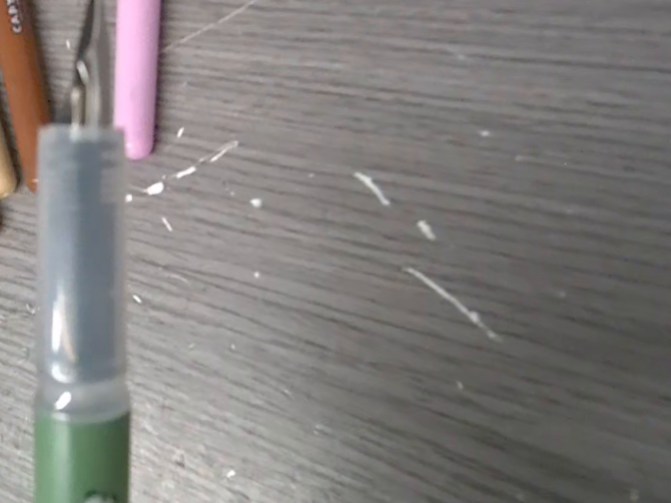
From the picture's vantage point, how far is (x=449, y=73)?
0.511 ft

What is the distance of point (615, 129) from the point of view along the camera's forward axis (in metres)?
0.15

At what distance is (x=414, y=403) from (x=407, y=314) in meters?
0.02

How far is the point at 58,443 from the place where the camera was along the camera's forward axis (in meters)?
0.08

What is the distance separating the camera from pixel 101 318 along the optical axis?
7.9 centimetres

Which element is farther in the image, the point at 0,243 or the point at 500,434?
the point at 0,243

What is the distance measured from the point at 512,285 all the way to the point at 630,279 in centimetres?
1.8

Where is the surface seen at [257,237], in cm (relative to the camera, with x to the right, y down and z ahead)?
(-1.9, -0.3, 16.3)

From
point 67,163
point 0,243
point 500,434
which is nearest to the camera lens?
point 67,163

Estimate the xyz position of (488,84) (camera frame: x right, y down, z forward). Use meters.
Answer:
(0.027, -0.031, 0.154)

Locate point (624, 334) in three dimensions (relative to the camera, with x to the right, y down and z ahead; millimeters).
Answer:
(48, 14, 150)

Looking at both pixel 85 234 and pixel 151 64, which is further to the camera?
pixel 151 64

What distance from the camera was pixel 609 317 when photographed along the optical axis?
15.1 cm

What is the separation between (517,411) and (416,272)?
3.1 centimetres

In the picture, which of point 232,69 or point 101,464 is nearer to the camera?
point 101,464

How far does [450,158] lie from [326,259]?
0.104 ft

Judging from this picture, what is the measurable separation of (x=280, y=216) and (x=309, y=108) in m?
0.02

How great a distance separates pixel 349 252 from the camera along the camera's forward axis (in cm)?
15.9

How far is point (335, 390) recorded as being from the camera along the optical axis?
0.16m

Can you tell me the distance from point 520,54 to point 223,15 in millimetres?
64

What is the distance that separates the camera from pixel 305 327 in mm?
161

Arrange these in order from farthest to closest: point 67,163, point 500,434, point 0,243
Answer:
1. point 0,243
2. point 500,434
3. point 67,163

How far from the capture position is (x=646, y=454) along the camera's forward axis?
0.490 feet
